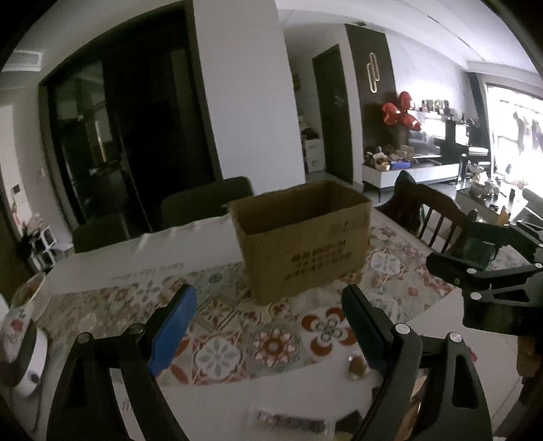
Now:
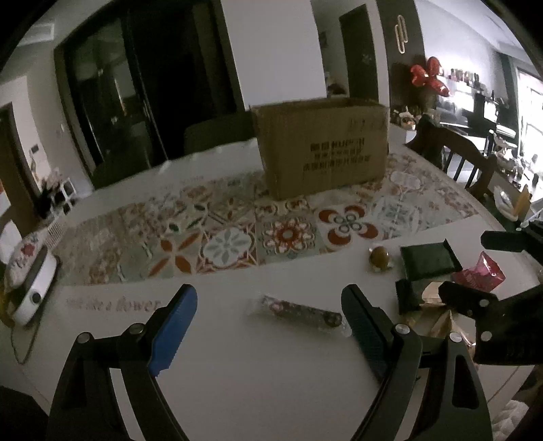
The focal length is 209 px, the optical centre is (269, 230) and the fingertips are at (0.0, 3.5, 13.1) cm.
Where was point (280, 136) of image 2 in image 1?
[261, 255]
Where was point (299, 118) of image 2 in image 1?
[280, 234]
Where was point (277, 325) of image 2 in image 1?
[271, 434]
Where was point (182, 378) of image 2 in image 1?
out of view
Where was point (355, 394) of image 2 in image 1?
out of view
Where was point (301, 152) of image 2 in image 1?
[283, 264]
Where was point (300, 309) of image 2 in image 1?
[291, 421]
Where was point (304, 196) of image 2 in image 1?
[286, 299]
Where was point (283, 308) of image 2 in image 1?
[277, 421]
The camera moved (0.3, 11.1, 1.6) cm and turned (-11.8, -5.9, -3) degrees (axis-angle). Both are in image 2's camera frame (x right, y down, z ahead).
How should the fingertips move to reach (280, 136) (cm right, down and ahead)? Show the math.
In image 1: (261, 255)
Lens distortion: too large to triangulate
Depth ≈ 28.5 cm
Right of the camera ≈ 1.7 cm
Down from the camera ≈ -13.9 cm
Offset = (right, down, depth) − fingertips = (1.7, -13.9, 28.5) − (0.0, 3.5, 13.1) = (1.7, -17.4, 15.4) cm
If I closed now, would that point be between the fingertips? no
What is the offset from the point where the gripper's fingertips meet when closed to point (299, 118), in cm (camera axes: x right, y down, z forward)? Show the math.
In image 1: (280, 234)
Lens distortion: too large to triangulate
Depth ≈ 27.0 cm
Right of the camera ≈ 4.4 cm
Down from the camera ≈ -16.3 cm
Offset = (right, down, depth) − fingertips = (4.4, -16.3, 27.0) − (0.0, 3.5, 13.1) = (4.4, -19.8, 13.9) cm
If I closed now, would that point be between the fingertips? no
